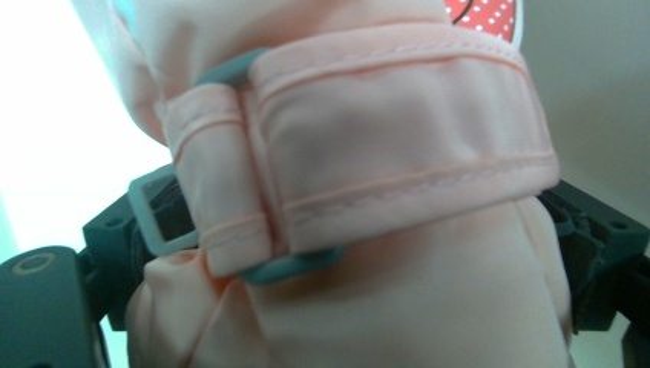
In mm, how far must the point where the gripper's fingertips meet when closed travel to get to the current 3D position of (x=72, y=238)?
120

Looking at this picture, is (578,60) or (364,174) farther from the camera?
(578,60)

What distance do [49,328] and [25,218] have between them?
11.9 cm

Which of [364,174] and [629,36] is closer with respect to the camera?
[364,174]

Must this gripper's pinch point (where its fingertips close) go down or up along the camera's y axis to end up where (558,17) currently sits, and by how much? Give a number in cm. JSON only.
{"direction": "up", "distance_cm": 7.6}

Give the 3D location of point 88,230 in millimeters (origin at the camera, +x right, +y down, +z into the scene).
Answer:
(-48, 9, 66)

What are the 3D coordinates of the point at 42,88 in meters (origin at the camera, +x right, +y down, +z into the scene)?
(-0.117, -0.040, 0.137)

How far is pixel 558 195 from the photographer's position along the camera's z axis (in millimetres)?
78

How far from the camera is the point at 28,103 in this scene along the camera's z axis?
13.7 centimetres

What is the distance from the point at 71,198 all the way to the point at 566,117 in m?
0.216

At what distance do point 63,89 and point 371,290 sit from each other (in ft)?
0.508

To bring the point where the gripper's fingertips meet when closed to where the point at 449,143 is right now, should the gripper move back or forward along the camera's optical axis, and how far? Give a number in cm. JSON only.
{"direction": "back", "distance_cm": 6.2}

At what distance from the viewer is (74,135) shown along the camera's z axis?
0.450ft

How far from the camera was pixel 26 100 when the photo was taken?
0.137 m

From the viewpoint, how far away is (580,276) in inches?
2.75

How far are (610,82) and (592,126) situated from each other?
2.2 centimetres

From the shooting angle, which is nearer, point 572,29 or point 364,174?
point 364,174

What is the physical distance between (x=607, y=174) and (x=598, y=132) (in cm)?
1.9

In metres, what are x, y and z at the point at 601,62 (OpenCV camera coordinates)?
(0.123, -0.055, 0.147)

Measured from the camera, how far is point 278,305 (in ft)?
0.171

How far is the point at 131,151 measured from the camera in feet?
0.455

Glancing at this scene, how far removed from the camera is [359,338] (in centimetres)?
5.0

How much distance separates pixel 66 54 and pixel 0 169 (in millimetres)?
55

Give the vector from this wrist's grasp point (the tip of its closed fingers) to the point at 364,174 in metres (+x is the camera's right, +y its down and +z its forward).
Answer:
(-0.004, -0.003, -0.063)

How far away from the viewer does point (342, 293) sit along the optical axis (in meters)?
0.051
